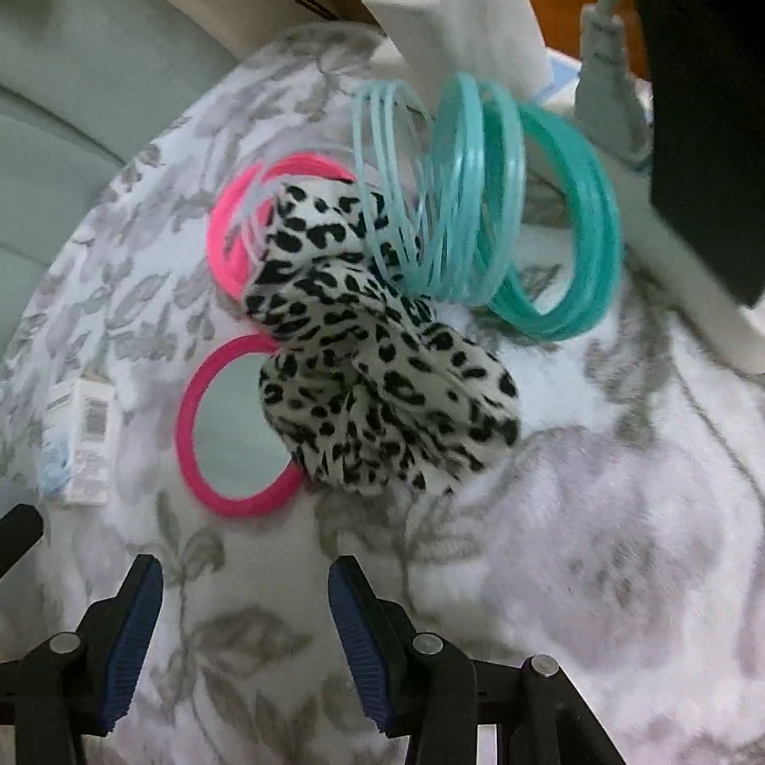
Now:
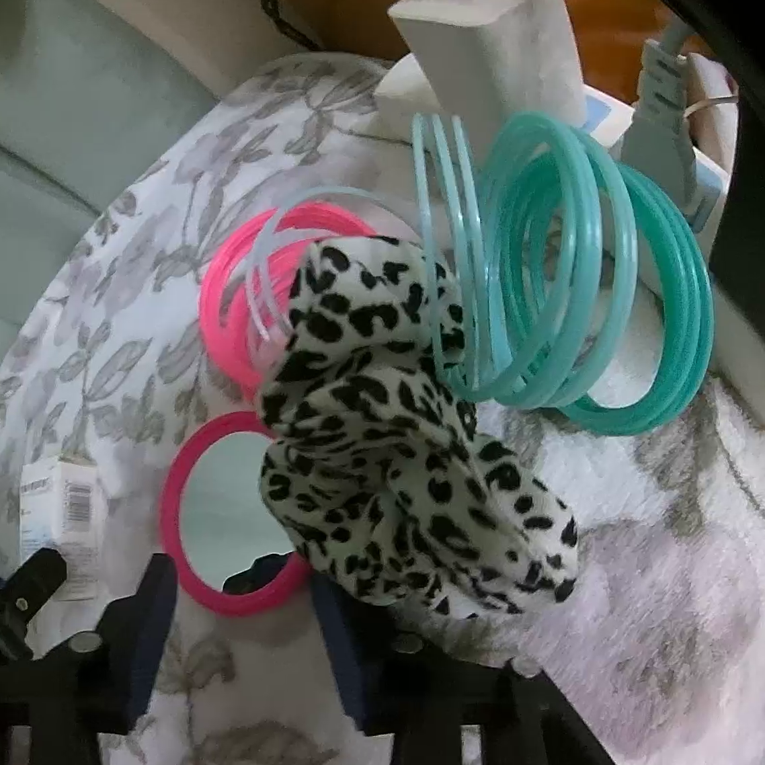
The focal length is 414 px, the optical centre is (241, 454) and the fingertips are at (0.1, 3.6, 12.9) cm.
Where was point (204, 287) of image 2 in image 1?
[211, 223]
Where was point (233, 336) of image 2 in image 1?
[236, 265]
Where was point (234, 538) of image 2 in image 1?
[237, 451]
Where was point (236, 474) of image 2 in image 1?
[244, 399]
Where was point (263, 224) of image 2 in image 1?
[260, 169]
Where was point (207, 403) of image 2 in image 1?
[214, 324]
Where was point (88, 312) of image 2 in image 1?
[112, 252]
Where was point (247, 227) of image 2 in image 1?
[249, 172]
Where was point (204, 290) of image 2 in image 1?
[211, 226]
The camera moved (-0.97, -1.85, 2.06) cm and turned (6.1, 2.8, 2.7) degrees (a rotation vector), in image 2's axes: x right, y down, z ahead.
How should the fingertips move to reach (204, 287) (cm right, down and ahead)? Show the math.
Same point in image 1: (211, 223)
Lens distortion: too large to triangulate
Depth ~ 12.2 cm
Right of the camera ~ -1.2 cm
Down from the camera ~ -5.3 cm
From the fingertips = (right, down, depth) - fingertips = (-1.2, -5.3, 12.2) - (0.1, 3.6, 12.9) = (-1.3, -8.9, -0.7) cm
Between the fingers? no
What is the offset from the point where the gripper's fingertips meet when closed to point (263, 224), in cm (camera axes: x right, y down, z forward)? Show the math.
Same point in image 1: (260, 169)
Lens distortion: significant, but it mostly cancels in the depth
With the camera's turn undone = (260, 169) rotated by (-6.1, -2.8, -2.7) degrees = (228, 230)
Parallax in x = 228 - 263 = -35 px
Pixels from centre = 228 - 241 = -13 px
Depth = (focal length * move right - pixels from centre * move ahead) / parallax = (414 * (-0.97) - (-13) * 2.06) / (-35) = (-401.58 - (-26.78)) / (-35) = -374.8 / (-35) = 10.7 cm
Right of the camera ~ 0.7 cm
Down from the camera ~ -6.7 cm
From the fingertips = (right, down, depth) - fingertips = (0.7, -6.7, 10.7) - (0.1, 3.6, 12.9) = (0.6, -10.3, -2.2) cm
Between the fingers? no
